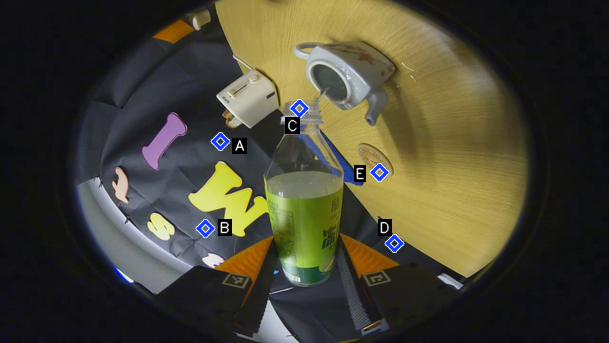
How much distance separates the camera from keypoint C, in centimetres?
~9.0 centimeters
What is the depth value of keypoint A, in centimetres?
~56.3 centimeters
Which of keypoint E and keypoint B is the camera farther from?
keypoint B
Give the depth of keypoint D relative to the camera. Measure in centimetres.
~73.3 centimeters
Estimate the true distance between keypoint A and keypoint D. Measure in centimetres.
~112.8 centimeters
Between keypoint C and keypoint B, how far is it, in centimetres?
~86.4 centimeters
